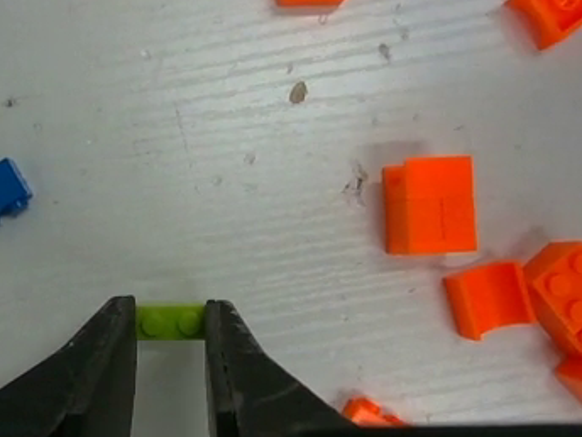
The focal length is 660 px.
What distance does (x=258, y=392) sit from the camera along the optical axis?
0.294ft

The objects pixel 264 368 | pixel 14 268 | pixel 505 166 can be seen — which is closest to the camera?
pixel 264 368

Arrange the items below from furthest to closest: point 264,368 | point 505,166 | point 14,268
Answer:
point 505,166 → point 14,268 → point 264,368

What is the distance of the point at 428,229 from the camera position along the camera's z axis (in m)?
0.156

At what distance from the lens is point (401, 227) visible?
6.24 inches

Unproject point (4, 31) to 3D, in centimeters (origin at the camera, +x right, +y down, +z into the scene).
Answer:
(-6.9, -4.5, 15.4)

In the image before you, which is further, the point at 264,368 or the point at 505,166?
the point at 505,166

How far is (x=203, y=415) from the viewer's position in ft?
0.520

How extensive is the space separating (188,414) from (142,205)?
0.052 meters

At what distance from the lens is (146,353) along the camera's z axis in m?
0.157

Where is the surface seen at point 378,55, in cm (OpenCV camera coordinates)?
(2.1, -4.1, 17.1)

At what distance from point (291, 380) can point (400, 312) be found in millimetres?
78

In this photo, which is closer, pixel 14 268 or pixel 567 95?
pixel 14 268

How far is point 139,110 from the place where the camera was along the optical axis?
0.159 meters

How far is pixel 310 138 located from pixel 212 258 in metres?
0.038

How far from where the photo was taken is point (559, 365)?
0.574 feet

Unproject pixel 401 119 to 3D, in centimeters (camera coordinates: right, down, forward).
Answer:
(2.7, -2.5, 17.1)

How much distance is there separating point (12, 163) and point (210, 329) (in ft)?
0.214

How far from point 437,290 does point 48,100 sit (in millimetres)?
107

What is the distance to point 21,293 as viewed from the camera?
152mm

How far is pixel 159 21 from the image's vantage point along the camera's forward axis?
161mm

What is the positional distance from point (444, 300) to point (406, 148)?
0.129ft
